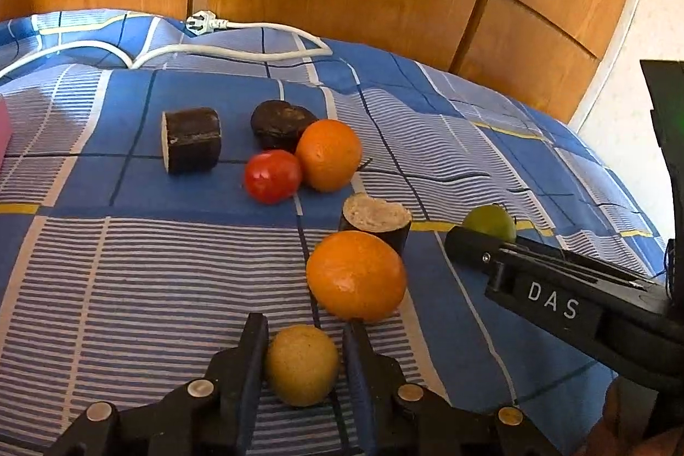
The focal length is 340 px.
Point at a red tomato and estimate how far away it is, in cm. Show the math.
Position in the image: (272, 175)
Opposite edges: (243, 176), (302, 176)
Size in pixels = 302 - 243 = 59 px
Physical size: about 2.8 cm
Distance from the camera = focal length * physical size / size in pixels = 340 * 2.8 / 59 = 16.1 cm
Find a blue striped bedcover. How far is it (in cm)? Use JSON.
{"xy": [131, 272], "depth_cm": 12.2}
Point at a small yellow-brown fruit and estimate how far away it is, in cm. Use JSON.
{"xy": [302, 364], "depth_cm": 9.8}
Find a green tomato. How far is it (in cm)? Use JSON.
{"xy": [490, 223], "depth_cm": 15.7}
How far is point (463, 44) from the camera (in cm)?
40.7
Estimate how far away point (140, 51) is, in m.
0.270
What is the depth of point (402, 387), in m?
0.077
